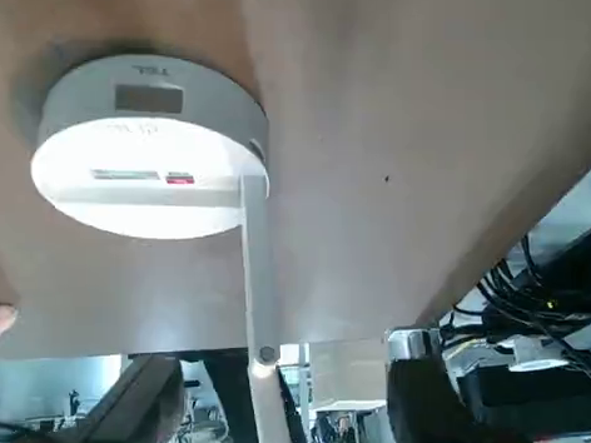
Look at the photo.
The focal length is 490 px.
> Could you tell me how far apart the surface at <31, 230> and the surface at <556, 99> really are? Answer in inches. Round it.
~14 inches
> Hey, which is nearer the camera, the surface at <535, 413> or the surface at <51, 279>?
the surface at <51, 279>
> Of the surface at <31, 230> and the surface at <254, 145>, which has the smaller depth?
the surface at <254, 145>
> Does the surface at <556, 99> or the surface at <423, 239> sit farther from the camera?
the surface at <423, 239>
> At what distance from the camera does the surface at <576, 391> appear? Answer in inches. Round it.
~191 inches
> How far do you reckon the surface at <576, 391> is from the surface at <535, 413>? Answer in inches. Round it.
~19 inches
